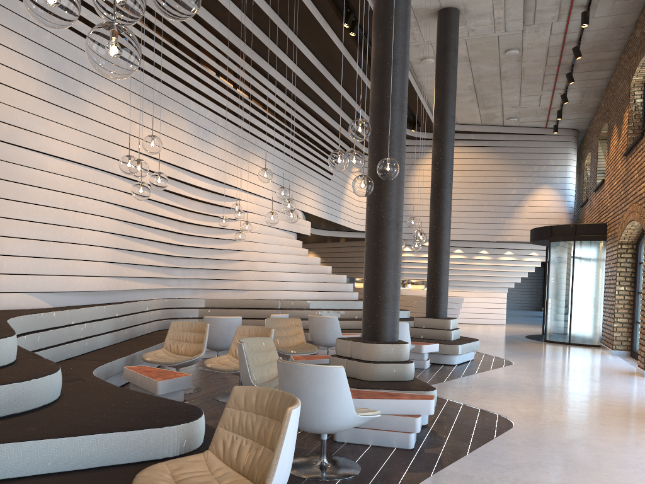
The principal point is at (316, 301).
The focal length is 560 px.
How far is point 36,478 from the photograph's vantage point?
2460mm

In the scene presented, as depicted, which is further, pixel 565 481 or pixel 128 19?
pixel 565 481

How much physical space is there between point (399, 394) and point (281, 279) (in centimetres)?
643

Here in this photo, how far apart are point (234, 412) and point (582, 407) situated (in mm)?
4743

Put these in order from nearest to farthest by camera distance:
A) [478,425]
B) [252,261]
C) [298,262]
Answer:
[478,425] < [252,261] < [298,262]

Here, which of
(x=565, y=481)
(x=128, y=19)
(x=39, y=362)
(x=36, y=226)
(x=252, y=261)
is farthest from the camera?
(x=252, y=261)

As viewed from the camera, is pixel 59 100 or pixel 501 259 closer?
pixel 59 100

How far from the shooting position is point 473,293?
18.7m

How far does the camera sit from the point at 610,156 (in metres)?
12.3

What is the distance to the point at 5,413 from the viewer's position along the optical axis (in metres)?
2.77

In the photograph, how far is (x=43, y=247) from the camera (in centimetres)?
580

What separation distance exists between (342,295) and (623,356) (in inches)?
223

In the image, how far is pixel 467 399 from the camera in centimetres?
631

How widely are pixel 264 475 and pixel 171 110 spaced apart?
6.64 meters

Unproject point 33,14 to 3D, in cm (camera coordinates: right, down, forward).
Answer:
(-88, -89, 172)

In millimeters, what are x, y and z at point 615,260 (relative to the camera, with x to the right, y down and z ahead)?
(5990, -830, 11101)

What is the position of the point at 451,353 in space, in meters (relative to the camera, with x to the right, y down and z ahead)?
(2.15, 0.82, 8.85)

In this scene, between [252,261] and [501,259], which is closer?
[252,261]

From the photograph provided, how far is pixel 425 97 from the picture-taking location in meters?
14.4

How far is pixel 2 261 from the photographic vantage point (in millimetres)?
5332

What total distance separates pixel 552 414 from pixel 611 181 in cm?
847

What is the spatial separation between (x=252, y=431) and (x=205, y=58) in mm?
7635

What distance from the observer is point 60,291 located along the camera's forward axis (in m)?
6.03
